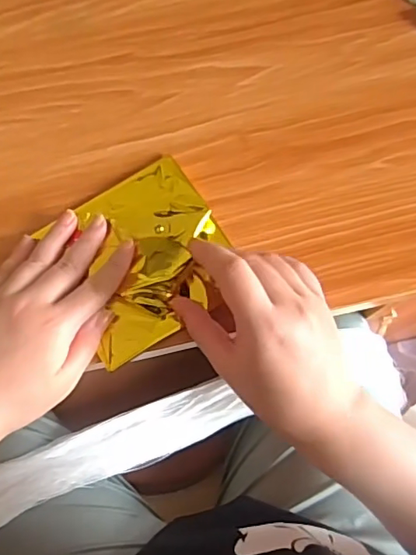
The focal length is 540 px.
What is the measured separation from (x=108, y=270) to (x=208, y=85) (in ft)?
0.563

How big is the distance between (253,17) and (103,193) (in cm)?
19.1

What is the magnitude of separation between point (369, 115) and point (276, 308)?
20.1cm

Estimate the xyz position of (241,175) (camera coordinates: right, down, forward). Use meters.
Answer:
(0.024, -0.074, 0.419)

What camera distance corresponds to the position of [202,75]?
442mm

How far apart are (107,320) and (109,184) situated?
0.104 meters

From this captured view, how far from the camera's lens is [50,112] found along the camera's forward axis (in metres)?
0.422

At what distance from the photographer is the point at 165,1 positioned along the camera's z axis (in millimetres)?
460

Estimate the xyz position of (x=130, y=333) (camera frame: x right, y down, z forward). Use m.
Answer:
(-0.055, 0.040, 0.376)

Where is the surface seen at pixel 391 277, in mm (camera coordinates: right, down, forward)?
(131, 1, 404)

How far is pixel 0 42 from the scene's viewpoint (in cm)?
44.3

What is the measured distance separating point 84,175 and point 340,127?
19.6cm

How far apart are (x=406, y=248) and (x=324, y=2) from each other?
21.1 centimetres

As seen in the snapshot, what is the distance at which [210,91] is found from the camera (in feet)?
1.434

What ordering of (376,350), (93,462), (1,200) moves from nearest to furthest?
(1,200) < (93,462) < (376,350)

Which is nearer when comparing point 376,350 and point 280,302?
point 280,302

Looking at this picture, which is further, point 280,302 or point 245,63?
point 245,63

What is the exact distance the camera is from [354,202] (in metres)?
0.418

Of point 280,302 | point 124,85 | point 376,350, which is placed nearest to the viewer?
point 280,302

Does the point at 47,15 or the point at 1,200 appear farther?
the point at 47,15

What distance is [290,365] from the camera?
1.042 feet

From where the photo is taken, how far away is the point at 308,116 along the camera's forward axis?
43.5 centimetres

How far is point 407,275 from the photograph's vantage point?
0.403 meters
